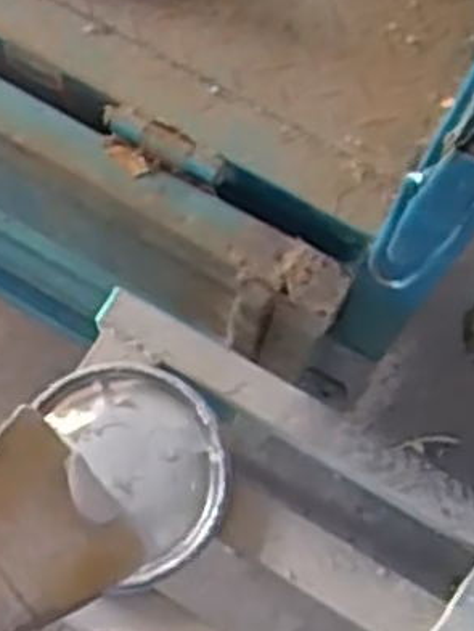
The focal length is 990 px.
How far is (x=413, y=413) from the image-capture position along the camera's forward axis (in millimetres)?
1426

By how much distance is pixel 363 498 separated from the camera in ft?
4.364

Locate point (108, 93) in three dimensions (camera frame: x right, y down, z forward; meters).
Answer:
(-0.094, -0.162, 0.713)

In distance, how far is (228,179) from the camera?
0.699 meters

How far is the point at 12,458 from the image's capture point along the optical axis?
47.1 cm

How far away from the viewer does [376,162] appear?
69.9cm

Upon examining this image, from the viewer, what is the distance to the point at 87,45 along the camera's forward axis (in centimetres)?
71.5

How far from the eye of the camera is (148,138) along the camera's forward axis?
0.699 m

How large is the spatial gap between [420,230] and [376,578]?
23.0 centimetres

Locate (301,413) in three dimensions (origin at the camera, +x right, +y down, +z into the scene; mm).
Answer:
(42, 65, 668)

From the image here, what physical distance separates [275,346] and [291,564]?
0.620ft

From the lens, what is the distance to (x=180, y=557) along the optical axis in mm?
638

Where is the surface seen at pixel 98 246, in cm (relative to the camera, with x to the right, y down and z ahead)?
(-11.8, -5.9, 84.2)

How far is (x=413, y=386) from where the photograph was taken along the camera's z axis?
4.664 feet

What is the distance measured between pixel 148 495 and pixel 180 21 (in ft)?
1.137
